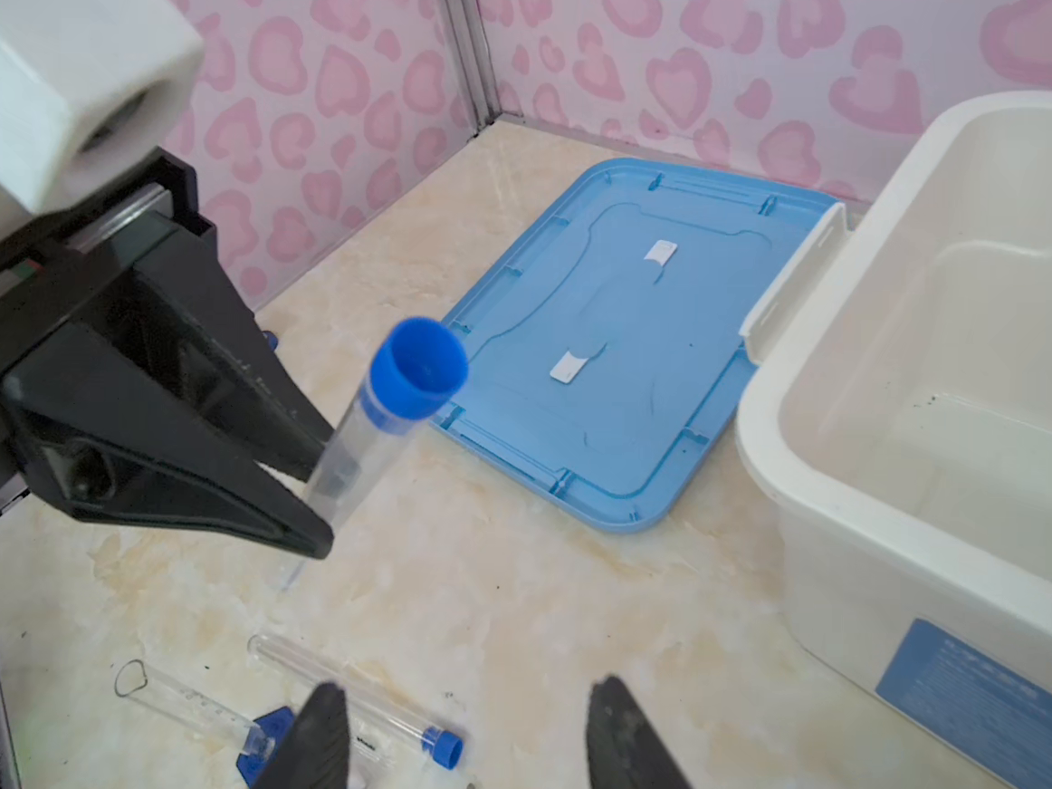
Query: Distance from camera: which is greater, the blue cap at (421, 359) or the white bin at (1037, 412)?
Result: The more distant is the white bin.
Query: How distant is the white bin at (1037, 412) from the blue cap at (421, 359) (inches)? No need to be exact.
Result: I'd say 16 inches.
